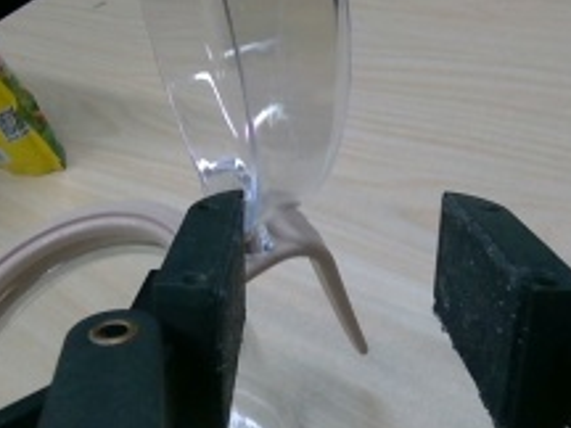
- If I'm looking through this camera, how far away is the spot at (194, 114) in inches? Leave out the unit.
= 5.6
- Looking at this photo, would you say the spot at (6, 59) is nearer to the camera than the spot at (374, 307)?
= No
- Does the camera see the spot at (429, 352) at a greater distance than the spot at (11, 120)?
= No
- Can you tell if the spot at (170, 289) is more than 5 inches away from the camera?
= No
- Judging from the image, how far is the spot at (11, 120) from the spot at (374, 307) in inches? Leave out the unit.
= 9.4
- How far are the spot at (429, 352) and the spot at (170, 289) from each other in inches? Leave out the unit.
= 6.3
